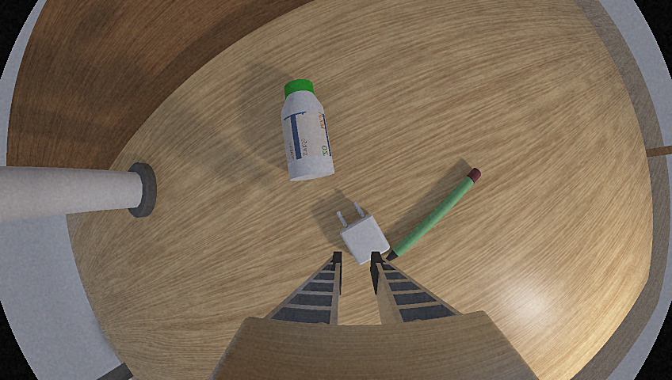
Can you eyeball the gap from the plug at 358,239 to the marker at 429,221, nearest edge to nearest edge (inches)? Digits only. 0.2
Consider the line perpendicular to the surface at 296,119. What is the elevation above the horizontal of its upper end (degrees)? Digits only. 88
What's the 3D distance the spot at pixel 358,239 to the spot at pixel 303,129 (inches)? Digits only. 4.4
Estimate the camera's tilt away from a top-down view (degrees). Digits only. 8
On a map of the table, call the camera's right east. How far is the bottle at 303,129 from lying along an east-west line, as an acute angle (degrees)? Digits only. 80
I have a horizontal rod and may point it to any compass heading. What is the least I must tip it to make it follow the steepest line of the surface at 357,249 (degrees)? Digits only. 1
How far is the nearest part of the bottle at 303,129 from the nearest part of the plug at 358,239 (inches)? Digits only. 1.3
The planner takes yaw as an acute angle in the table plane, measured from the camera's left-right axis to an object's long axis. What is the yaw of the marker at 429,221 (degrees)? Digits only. 43
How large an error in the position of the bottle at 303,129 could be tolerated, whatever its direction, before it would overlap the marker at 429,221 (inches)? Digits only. 3.7
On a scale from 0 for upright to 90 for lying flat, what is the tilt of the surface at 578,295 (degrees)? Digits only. 90
